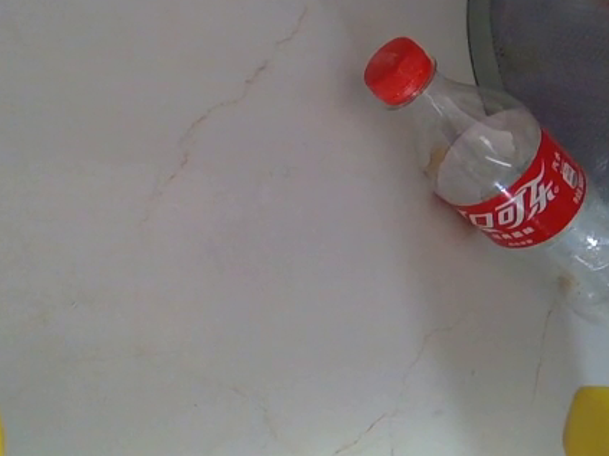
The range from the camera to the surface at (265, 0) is 26.9 centimetres.
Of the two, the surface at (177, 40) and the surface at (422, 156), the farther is the surface at (422, 156).
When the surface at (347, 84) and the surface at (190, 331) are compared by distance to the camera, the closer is the surface at (190, 331).
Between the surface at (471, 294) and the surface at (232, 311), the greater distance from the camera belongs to the surface at (471, 294).
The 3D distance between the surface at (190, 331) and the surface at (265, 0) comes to 16.0 centimetres.
